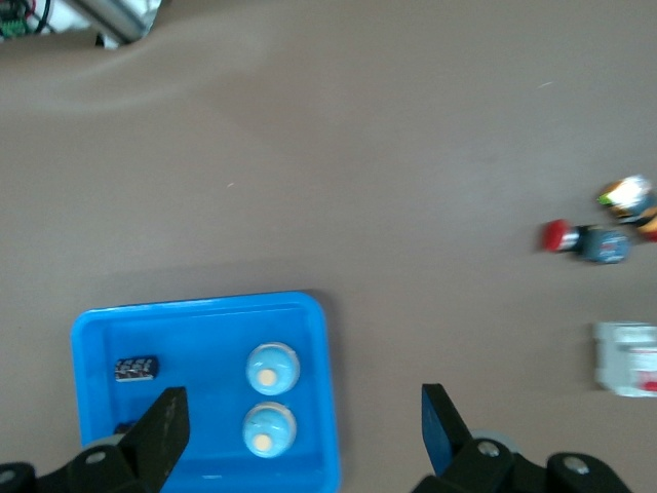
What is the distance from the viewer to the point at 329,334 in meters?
0.505

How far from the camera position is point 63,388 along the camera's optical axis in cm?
54.3

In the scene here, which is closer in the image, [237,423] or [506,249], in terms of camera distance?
[506,249]

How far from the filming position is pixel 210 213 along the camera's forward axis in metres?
0.516

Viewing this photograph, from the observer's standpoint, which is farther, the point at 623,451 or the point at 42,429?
the point at 42,429

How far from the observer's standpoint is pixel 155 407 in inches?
5.13

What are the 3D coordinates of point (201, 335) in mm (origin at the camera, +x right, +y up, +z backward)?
(-169, -114, -518)

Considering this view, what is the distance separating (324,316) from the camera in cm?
50.5

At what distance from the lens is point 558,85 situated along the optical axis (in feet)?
1.537

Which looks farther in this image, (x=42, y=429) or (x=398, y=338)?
(x=42, y=429)

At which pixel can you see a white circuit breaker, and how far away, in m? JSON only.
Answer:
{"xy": [625, 358], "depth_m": 0.422}

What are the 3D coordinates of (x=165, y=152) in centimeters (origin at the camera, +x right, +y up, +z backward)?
(-21.7, 12.6, -52.0)

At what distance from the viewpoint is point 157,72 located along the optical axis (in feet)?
1.703

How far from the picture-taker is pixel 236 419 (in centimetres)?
51.8

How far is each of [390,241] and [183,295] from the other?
27.9 cm

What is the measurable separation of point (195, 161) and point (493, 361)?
0.452 metres

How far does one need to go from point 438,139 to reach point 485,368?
0.938ft

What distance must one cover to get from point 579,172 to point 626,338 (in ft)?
0.639
